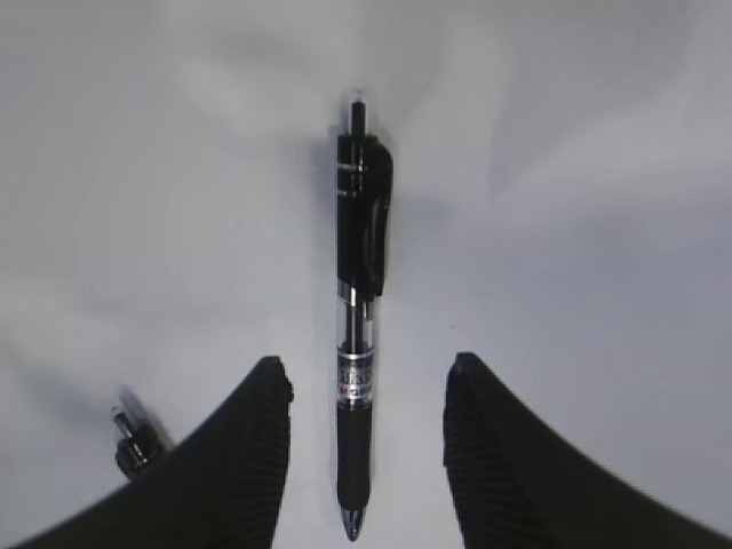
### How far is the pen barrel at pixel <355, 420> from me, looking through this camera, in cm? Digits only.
18.0

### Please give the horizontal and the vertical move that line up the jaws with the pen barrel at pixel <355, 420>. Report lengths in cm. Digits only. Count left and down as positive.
[+0.2, +5.0]

